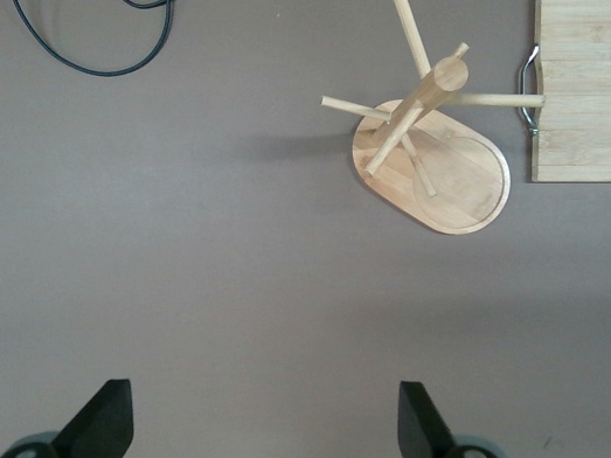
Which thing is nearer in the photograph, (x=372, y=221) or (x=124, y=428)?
(x=124, y=428)

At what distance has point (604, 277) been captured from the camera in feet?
2.019

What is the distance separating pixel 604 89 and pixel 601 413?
17.05 inches

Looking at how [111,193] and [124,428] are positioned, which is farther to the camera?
[111,193]

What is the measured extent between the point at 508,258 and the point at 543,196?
0.094 m

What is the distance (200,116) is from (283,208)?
16.7 centimetres

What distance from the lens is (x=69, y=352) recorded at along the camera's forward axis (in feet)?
2.021

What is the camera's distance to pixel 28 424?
0.619m

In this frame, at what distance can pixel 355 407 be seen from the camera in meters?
0.621

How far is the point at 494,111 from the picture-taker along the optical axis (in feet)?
1.992

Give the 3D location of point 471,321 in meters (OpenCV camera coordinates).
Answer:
(0.225, 0.126, 0.617)

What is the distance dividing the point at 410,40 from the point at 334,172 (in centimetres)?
27.5

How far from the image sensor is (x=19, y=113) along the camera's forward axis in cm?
60.5

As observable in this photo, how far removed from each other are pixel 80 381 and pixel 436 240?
529 mm

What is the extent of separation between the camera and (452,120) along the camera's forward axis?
1.960ft

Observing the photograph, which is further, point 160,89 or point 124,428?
point 160,89

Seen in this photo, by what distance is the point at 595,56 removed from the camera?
588 millimetres

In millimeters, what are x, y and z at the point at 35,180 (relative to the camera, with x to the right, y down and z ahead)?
(-370, -67, 608)

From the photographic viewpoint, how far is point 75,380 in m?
0.617

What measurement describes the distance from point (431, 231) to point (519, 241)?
118mm

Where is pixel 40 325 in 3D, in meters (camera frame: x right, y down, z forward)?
(-0.369, 0.134, 0.614)
